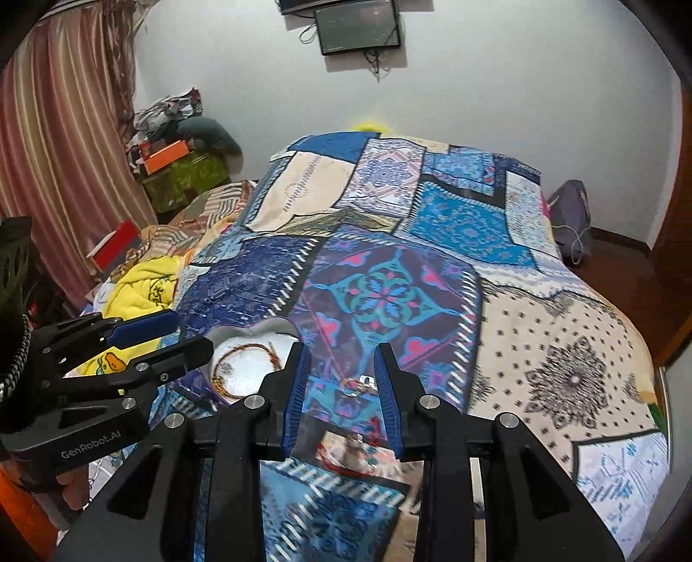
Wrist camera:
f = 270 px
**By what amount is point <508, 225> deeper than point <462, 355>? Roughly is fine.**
0.28 m

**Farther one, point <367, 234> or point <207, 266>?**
point <207, 266>

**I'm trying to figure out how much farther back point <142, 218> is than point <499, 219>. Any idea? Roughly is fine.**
0.94 m

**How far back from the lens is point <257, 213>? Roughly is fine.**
0.57 m

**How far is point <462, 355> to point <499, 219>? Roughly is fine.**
0.45 m

